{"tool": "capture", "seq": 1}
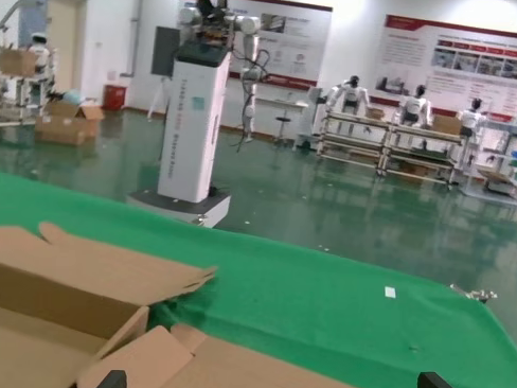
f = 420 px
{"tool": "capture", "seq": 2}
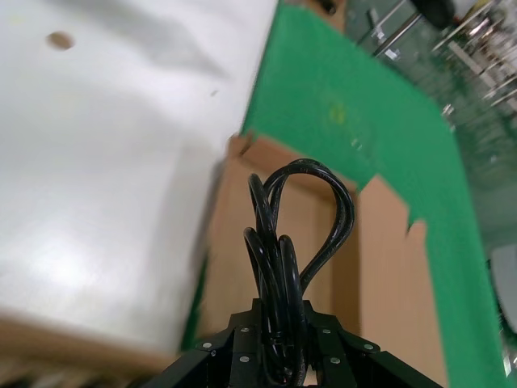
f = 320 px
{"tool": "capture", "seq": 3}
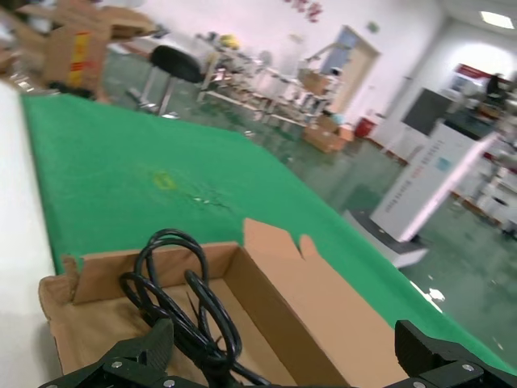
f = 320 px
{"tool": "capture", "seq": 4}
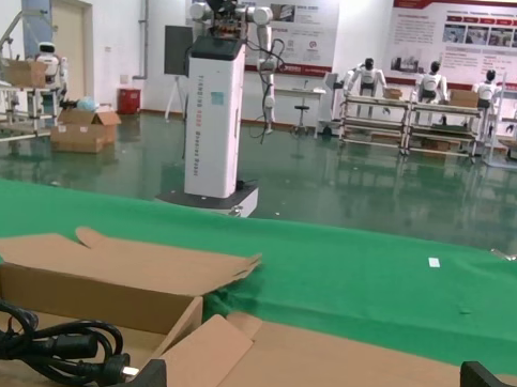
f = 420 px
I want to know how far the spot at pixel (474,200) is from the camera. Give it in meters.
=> About 3.85 m.
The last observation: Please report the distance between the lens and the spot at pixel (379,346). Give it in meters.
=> Somewhere near 0.45 m.
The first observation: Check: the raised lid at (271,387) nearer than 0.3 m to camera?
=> No
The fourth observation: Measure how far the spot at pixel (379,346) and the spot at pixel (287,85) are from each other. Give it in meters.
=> Estimated: 6.42 m.
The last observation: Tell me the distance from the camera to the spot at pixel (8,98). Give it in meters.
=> It's about 5.24 m away.
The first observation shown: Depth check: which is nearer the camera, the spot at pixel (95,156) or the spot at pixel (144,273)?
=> The spot at pixel (144,273) is nearer.
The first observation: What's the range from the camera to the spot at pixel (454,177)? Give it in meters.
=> Depth: 5.66 m.
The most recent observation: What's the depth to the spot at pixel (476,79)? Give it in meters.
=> 5.82 m from the camera.
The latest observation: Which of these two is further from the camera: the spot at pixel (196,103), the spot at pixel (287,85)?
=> Looks like the spot at pixel (287,85).
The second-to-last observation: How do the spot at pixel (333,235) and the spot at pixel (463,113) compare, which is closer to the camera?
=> The spot at pixel (333,235), I think.
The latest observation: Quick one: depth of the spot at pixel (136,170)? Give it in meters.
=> Roughly 4.28 m from the viewpoint.
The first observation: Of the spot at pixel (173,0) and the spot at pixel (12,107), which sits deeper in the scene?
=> the spot at pixel (173,0)
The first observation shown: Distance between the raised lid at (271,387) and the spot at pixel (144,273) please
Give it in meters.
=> 0.26 m or so.
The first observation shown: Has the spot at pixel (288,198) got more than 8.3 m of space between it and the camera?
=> No
